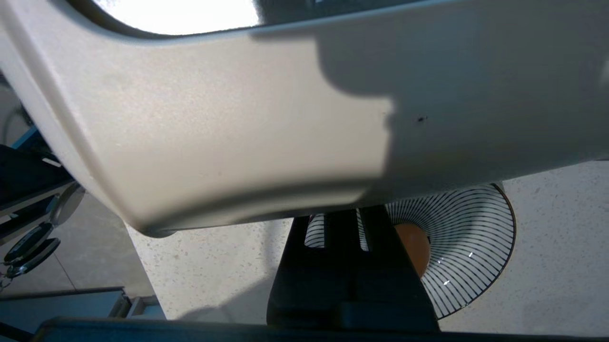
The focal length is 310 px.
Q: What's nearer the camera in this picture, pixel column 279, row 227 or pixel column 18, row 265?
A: pixel column 279, row 227
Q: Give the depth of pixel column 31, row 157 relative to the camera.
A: 67.8 centimeters
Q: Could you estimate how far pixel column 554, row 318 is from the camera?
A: 35.9 centimeters
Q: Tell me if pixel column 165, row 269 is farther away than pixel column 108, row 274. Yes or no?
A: no
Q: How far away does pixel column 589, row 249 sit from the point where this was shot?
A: 30.8 centimeters
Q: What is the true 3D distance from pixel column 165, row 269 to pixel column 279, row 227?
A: 11.7 centimeters
